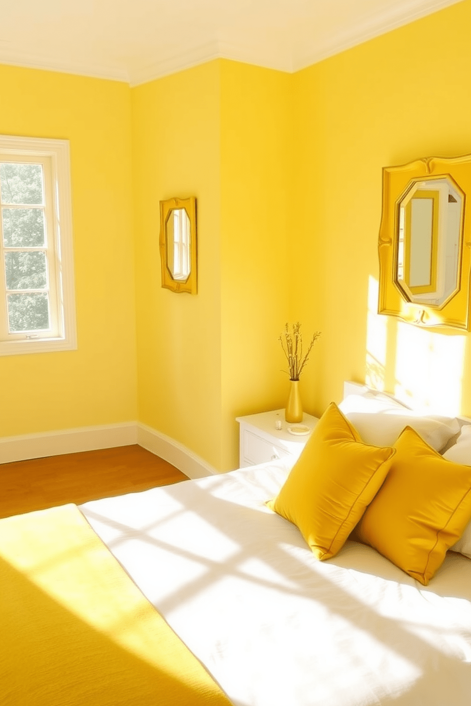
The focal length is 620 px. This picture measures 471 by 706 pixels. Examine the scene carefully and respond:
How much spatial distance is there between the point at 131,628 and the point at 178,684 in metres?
0.26

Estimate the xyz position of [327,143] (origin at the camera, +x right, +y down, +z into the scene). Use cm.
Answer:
(52, -118, 348)

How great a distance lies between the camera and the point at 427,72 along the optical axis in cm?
280

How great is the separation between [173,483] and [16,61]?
2895mm

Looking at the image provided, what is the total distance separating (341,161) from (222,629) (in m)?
2.54

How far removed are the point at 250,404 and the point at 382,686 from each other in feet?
7.85

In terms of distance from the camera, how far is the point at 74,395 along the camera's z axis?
179 inches

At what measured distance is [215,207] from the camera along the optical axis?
11.8 feet

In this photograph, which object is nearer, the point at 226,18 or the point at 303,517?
the point at 303,517

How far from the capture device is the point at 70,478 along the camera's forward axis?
4110 mm

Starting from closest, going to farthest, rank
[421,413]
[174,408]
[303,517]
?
[303,517]
[421,413]
[174,408]

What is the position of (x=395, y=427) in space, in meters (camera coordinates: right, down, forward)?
(0.65, 0.30, 2.51)

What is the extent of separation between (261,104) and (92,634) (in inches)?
117

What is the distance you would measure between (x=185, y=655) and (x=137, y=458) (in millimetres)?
2932

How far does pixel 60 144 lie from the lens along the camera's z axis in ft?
13.7

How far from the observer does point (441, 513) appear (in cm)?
203

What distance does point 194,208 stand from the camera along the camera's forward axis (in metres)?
3.74

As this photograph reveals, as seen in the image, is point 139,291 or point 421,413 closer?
point 421,413

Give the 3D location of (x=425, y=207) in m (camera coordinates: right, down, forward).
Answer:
(0.87, -0.67, 2.83)

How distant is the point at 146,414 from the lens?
4675 mm

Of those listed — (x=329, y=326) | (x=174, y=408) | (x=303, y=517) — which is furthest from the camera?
(x=174, y=408)

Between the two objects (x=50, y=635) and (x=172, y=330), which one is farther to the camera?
(x=172, y=330)

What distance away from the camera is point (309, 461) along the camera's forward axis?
2385 millimetres
